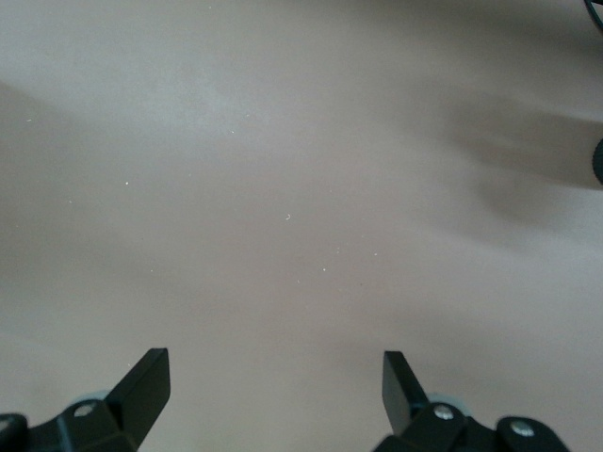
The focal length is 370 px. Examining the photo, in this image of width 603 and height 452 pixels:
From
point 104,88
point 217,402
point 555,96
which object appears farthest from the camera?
point 217,402

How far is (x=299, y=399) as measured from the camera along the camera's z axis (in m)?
0.602

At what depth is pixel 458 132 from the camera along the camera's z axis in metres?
0.545

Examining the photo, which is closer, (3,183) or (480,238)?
(480,238)

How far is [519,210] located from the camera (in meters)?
0.550

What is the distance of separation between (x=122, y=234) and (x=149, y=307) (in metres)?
0.129

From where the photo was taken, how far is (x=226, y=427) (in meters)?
0.616

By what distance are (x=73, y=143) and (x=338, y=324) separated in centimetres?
51.9

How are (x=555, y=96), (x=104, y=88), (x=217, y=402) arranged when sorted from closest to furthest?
(x=555, y=96)
(x=104, y=88)
(x=217, y=402)

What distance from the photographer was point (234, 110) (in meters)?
0.564

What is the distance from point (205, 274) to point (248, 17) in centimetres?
40.5

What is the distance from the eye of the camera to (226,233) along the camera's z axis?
1.914 ft

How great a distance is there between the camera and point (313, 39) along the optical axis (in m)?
0.547

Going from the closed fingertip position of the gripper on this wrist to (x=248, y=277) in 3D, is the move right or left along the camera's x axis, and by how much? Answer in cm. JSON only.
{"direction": "left", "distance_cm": 7.9}

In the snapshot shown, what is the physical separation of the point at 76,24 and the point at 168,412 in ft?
2.138

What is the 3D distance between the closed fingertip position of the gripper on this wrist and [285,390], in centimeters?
48.7

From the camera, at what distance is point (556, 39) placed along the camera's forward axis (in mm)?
524

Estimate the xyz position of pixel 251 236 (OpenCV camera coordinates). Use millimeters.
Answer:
(-84, 15, 581)

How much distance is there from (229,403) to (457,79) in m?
0.631

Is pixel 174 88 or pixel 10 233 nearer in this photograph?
pixel 174 88

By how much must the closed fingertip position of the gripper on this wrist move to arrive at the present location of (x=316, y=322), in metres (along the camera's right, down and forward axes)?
(0.030, 0.093, 0.424)

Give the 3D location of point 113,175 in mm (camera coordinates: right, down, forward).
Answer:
(-308, -84, 587)

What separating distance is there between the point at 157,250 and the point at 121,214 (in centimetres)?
8.5

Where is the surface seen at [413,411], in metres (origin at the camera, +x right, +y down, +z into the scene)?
(0.034, 0.057, 0.113)

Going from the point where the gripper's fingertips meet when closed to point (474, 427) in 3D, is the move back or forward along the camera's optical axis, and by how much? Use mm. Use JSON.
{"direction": "back", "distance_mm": 59}

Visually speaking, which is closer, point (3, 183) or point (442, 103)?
point (442, 103)

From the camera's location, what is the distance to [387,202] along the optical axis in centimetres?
56.2
